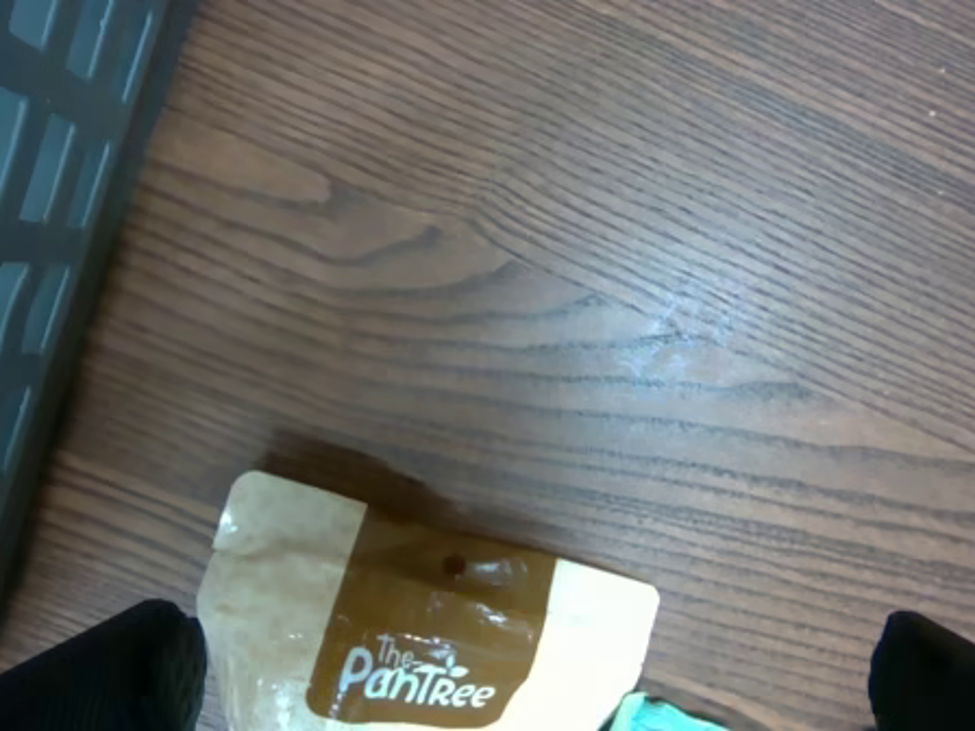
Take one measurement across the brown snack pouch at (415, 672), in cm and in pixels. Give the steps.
True size ≈ 14.3 cm
Endpoints: (198, 610), (600, 725)
Size in pixels = √((600 - 198)² + (725 - 610)²) = 418 px
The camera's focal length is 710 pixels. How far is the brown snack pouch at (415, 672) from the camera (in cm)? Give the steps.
Distance from the camera = focal length × true size / size in pixels = 710 × 14.3 / 418 = 24.3 cm
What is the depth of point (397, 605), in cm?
22.8
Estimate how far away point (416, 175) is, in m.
0.244
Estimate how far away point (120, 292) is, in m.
0.242
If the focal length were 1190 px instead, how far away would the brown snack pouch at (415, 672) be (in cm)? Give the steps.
Distance from the camera = focal length × true size / size in pixels = 1190 × 14.3 / 418 = 40.7 cm
